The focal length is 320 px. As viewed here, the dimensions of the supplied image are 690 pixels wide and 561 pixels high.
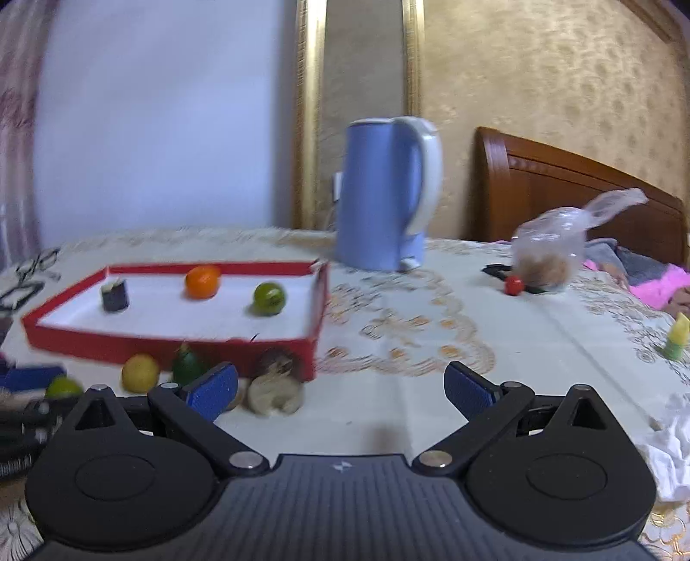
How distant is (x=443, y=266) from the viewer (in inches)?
20.38

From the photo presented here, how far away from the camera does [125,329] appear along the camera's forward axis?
0.917 ft

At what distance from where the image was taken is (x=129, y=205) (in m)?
1.010

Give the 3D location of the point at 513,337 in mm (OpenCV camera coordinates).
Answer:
(172, 49, 288)

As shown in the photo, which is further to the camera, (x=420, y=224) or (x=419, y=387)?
(x=420, y=224)

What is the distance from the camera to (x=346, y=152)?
1.557ft

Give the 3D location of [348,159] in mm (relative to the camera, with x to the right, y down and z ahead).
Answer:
(11, -200, 472)

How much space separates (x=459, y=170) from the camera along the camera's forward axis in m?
1.056

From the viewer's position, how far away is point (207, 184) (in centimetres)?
103.1

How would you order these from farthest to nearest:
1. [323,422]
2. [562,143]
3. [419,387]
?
[562,143] > [419,387] > [323,422]

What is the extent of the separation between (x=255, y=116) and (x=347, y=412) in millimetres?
1070

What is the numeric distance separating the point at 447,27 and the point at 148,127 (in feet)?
3.866

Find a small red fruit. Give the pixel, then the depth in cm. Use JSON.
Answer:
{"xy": [514, 284], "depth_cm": 39.3}

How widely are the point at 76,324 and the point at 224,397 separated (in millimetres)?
310

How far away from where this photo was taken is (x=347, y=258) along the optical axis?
50.5 centimetres

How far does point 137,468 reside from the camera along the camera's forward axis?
46mm

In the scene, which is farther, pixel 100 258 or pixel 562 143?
pixel 562 143

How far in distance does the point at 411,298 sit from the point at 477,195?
894 millimetres

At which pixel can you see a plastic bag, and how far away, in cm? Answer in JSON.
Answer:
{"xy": [550, 249], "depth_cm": 36.6}

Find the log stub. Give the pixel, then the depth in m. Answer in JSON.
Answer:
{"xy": [274, 391], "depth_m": 0.188}
